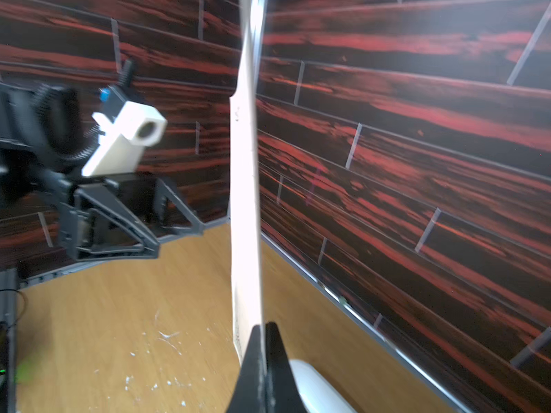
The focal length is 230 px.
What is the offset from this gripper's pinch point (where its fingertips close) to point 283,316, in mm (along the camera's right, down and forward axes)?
(26, 239, 562)

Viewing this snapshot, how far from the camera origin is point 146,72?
60.9 cm

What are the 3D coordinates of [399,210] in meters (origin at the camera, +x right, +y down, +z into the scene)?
(0.290, 0.009, 0.573)

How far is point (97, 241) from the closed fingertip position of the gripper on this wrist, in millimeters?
215

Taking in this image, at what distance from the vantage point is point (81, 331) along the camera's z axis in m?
0.502

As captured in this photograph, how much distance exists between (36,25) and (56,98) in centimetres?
45.4

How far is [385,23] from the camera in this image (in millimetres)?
514

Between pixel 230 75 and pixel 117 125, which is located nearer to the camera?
pixel 117 125

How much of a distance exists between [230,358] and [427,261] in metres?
0.495

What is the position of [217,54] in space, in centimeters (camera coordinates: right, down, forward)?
(-19.0, -45.6, 72.6)

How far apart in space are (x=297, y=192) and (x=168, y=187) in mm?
565

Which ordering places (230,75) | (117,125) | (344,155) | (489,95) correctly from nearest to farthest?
(117,125) → (489,95) → (344,155) → (230,75)

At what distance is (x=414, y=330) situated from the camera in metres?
0.610

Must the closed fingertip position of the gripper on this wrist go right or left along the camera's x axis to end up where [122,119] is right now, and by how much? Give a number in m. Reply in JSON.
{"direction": "left", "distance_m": 0.136}

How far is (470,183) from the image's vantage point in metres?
0.471

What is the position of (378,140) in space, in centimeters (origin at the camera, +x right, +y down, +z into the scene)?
(24.3, -14.6, 57.4)

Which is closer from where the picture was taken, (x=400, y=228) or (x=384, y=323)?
(x=400, y=228)

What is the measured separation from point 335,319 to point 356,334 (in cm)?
6.2

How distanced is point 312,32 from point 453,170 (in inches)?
18.82

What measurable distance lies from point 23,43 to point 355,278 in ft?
3.108

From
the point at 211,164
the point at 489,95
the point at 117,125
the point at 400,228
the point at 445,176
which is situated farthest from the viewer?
the point at 211,164

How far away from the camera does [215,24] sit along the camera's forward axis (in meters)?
0.683

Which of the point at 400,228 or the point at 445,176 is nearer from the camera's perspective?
the point at 445,176

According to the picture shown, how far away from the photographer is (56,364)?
441 mm

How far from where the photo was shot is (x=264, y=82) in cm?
80.2

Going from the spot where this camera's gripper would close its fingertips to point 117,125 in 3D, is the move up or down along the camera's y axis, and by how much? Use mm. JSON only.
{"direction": "up", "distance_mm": 121}

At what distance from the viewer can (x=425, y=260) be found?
0.555 m
